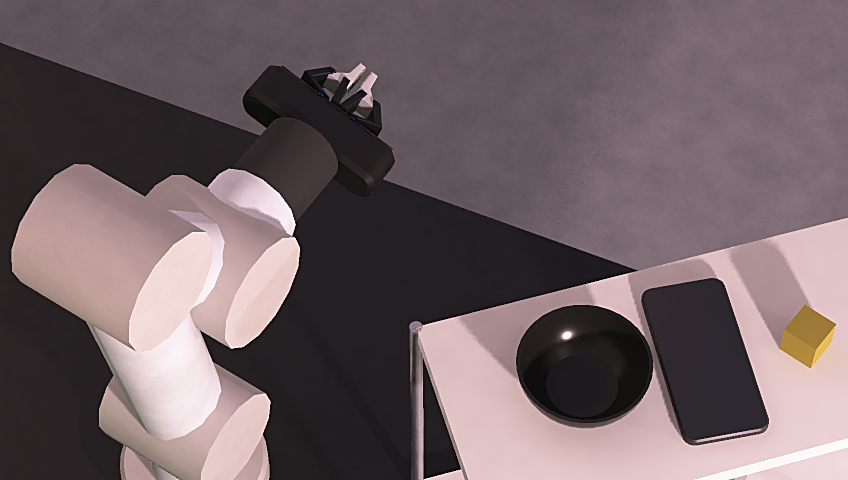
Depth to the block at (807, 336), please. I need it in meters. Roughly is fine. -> 1.7 meters
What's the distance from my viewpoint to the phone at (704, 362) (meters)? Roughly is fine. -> 1.7 meters
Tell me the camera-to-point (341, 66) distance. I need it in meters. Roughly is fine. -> 3.5 meters
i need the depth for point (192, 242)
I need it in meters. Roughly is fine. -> 1.6 meters
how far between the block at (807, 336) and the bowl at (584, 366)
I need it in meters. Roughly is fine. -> 0.2 meters
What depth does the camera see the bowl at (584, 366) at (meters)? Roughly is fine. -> 1.7 meters
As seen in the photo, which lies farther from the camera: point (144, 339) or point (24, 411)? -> point (24, 411)
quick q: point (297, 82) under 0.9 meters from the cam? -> no
